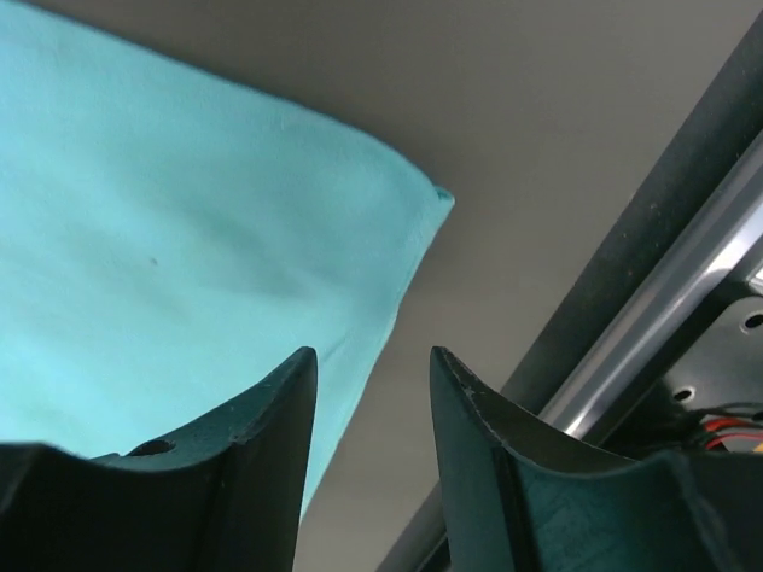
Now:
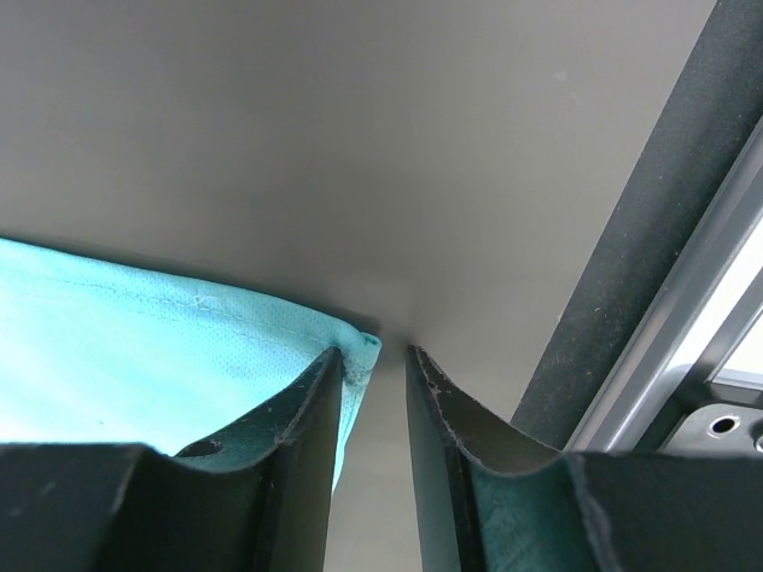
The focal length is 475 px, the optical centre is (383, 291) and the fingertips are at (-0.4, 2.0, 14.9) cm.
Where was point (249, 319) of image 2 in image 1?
[324, 158]
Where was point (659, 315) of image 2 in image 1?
[710, 217]
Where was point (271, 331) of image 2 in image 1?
[344, 175]
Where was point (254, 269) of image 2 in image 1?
[345, 97]
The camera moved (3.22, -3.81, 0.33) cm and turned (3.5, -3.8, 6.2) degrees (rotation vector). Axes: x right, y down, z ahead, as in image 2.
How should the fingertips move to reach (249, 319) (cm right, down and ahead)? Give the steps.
Same point in image 1: (324, 158)
Lens distortion: small
Corrected for the turn = (324, 158) rotated by (-3.5, 3.8, -6.2) degrees = (344, 195)
Shift in y = 195 - 319 = -124 px
Pixels from centre = 195 - 291 = -96 px
Depth = (focal length · move down - pixels from centre · move ahead) / shift = (475 · (-3.81) - (-96) · 0.33) / (-124) = (-1809.75 - (-31.68)) / (-124) = -1778.07 / (-124) = 14.3 cm
Right of the camera = (x - centre x) · depth / focal length = (249 - 383) · 14.3 / 475 = -4.0 cm
Down from the camera = (y - centre y) · depth / focal length = (319 - 291) · 14.3 / 475 = 0.8 cm
Offset = (right, down, depth) - fingertips = (-4.0, 0.8, 14.3) - (-0.4, 2.0, 14.9) = (-3.6, -1.2, -0.6) cm
Between the fingers? maybe
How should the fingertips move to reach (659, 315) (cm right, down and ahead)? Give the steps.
Same point in image 1: (710, 217)
Lens distortion: small
Corrected for the turn = (710, 217) rotated by (-3.5, 3.8, -6.2) degrees = (746, 206)
Shift in y = 206 - 315 = -109 px
Pixels from centre = 206 - 291 = -85 px
Depth = (focal length · move down - pixels from centre · move ahead) / shift = (475 · (-3.81) - (-85) · 0.33) / (-109) = (-1809.75 - (-28.05)) / (-109) = -1781.7 / (-109) = 16.3 cm
Right of the camera = (x - centre x) · depth / focal length = (659 - 383) · 16.3 / 475 = 9.5 cm
Down from the camera = (y - centre y) · depth / focal length = (315 - 291) · 16.3 / 475 = 0.8 cm
Offset = (right, down, depth) - fingertips = (9.5, 0.8, 16.3) - (-0.4, 2.0, 14.9) = (9.9, -1.2, 1.4) cm
Between the fingers? no
